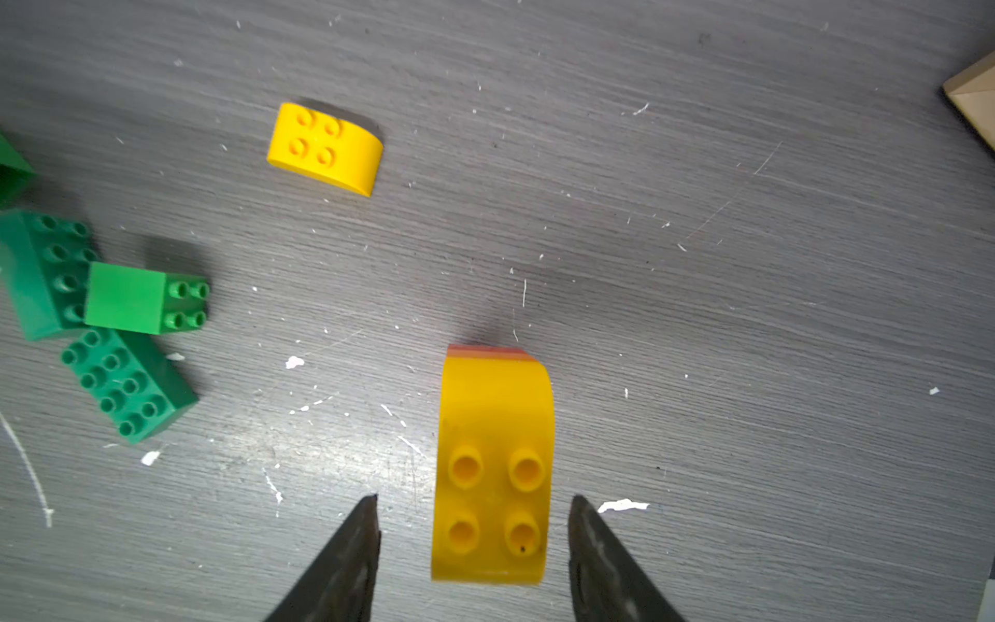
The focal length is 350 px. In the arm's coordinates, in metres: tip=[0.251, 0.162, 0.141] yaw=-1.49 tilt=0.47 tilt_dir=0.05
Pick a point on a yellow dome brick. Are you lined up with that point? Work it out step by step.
Yellow dome brick: at (492, 468)
Going straight down, the gripper lands at: (483, 512)
Gap right in the picture ~ 0.002 m
Gap up in the picture ~ 0.013 m
Picture right, in the arm's axes = (cos(yaw), sin(yaw)) = (cos(-1.49), sin(-1.49)) = (0.081, -0.997)
Picture up, in the arm's axes = (-sin(yaw), cos(yaw)) = (0.997, 0.081)
Move = gap right * picture right + gap up * picture up = 0.002 * (0.081, -0.997) + 0.013 * (0.997, 0.081) = (0.013, -0.001) m
New position = tip + move = (0.251, 0.162) + (0.013, -0.001) = (0.264, 0.161) m
Length of the move = sqrt(0.013**2 + (-0.001)**2) = 0.013 m
Lined up (within 0.02 m)? 0.013 < 0.02, so yes
